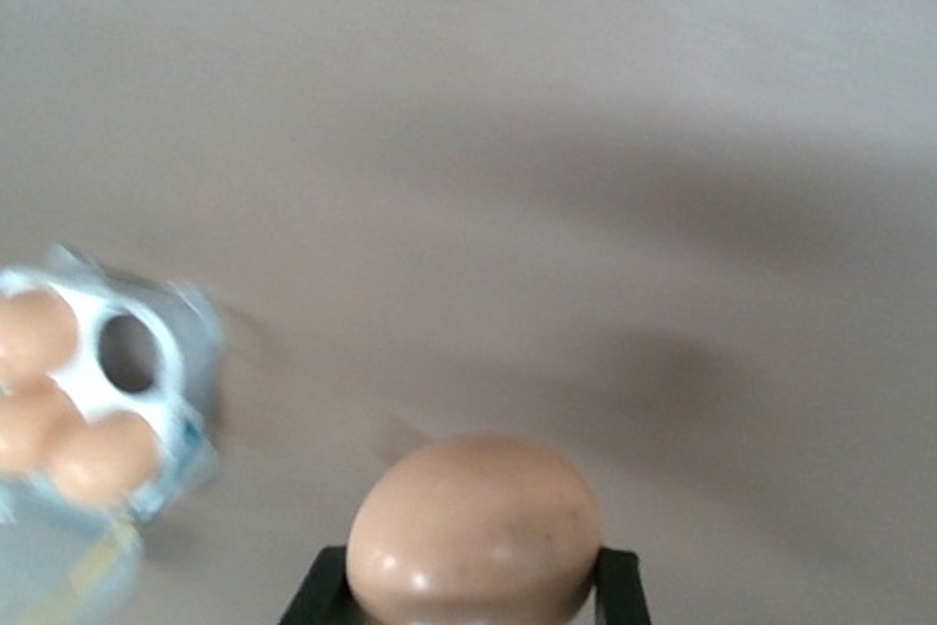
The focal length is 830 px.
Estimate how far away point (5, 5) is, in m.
0.369
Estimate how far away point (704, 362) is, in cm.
31.4
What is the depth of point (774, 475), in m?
0.316
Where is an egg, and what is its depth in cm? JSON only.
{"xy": [474, 551], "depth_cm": 13.3}
